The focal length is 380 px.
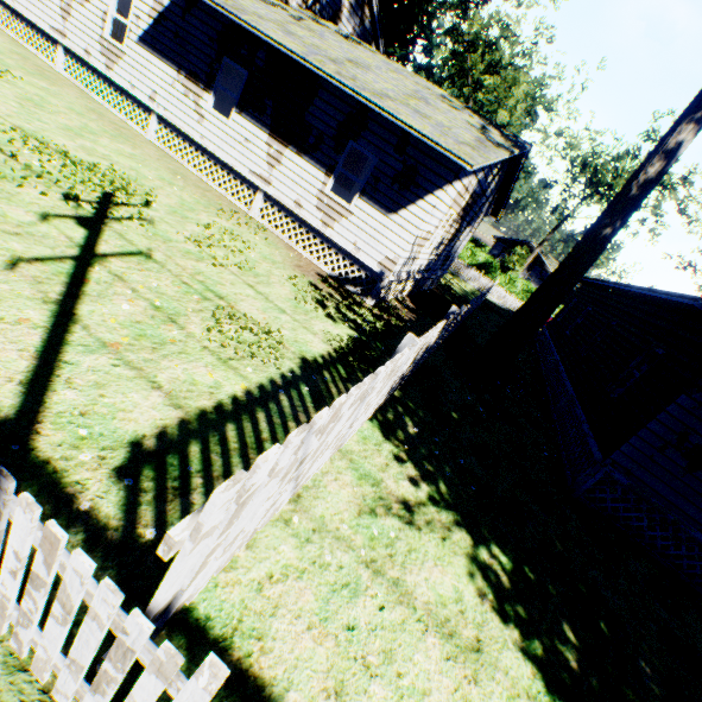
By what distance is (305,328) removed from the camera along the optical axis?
8146 millimetres

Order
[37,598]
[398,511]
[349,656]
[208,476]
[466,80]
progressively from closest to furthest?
[37,598], [349,656], [208,476], [398,511], [466,80]

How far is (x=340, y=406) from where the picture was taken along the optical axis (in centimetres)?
275

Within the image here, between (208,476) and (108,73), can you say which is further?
(108,73)

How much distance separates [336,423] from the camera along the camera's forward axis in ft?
10.5

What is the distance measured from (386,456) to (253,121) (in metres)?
11.3

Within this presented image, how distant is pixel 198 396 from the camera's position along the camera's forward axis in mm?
4867

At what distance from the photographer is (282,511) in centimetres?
409

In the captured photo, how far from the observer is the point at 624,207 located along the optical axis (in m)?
10.1

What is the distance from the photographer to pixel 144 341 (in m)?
5.17

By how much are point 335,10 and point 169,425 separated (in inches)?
786

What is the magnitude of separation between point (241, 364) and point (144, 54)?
13491mm

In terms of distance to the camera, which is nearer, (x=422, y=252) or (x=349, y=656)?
(x=349, y=656)

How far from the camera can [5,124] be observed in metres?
8.55

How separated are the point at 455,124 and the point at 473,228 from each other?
7922 mm

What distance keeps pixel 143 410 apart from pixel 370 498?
294cm

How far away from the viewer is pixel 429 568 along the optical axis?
449 cm

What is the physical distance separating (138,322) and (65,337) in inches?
39.4

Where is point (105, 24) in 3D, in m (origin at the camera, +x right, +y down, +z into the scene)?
(-8.40, -11.15, 13.54)

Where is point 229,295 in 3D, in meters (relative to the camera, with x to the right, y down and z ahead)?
(-2.38, -1.08, 7.56)

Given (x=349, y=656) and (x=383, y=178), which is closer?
(x=349, y=656)

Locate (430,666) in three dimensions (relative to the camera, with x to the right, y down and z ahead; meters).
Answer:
(0.76, 3.01, 3.52)

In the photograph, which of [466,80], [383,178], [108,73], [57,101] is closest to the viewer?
[383,178]
